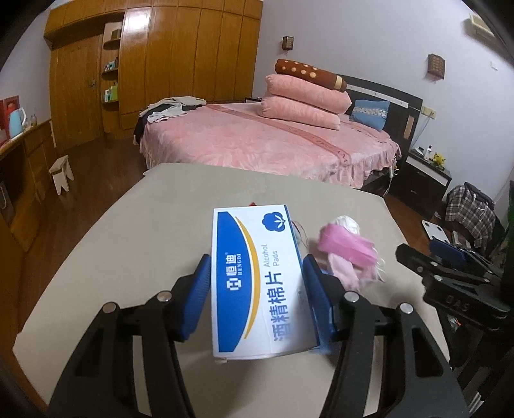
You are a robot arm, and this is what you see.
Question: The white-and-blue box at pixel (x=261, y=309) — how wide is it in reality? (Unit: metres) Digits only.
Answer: 0.051

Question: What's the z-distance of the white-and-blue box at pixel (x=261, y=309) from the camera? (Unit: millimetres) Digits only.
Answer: 93

